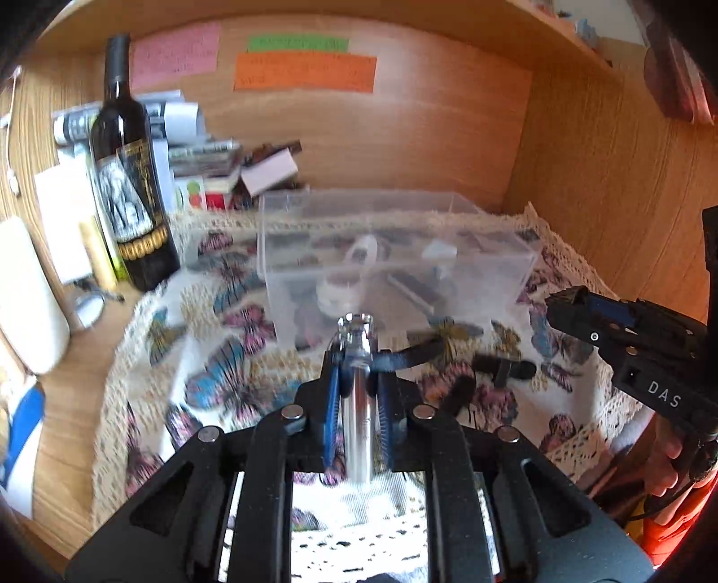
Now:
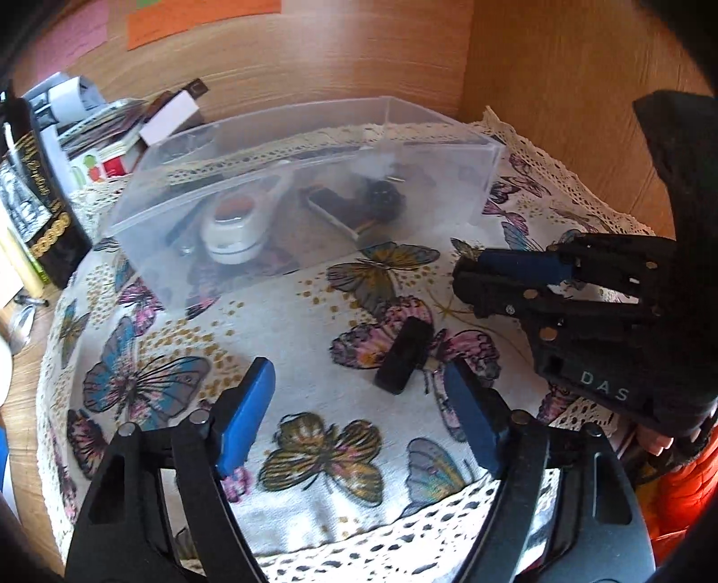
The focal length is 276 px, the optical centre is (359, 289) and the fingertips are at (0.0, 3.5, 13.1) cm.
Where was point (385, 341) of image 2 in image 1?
[444, 388]
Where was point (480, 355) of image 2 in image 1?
[505, 404]
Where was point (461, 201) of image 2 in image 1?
[502, 293]
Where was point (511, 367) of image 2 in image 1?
[524, 413]
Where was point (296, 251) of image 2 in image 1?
[382, 315]
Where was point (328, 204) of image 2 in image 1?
[406, 282]
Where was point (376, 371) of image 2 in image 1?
[438, 406]
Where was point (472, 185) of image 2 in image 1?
[512, 283]
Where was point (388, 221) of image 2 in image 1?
[449, 302]
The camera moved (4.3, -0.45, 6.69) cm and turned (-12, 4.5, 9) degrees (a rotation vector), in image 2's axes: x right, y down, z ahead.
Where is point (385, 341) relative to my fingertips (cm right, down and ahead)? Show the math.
In image 1: (444, 388)
Lens distortion: too large to triangulate
Depth ≈ 14.3 cm
Right of the camera = (x − centre x) × depth ÷ focal length = (385 − 359) × 14.3 ÷ 276 = 1.3 cm
Down from the camera = (y − centre y) × depth ÷ focal length = (341 − 289) × 14.3 ÷ 276 = 2.7 cm
Offset = (right, down, depth) − fingertips = (1.3, 2.7, 14.3) − (0.0, 3.5, 13.1) = (1.3, -0.8, 1.2) cm
Between the fingers? maybe
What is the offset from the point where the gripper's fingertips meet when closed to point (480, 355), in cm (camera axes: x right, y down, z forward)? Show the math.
In image 1: (505, 404)
Lens distortion: too large to triangulate
Depth ≈ 13.7 cm
Right of the camera ≈ 6.6 cm
Down from the camera ≈ 3.6 cm
Offset = (right, down, depth) − fingertips = (6.6, 3.6, 13.7) − (0.0, 3.5, 13.1) = (6.6, 0.1, 0.6) cm
Between the fingers? no
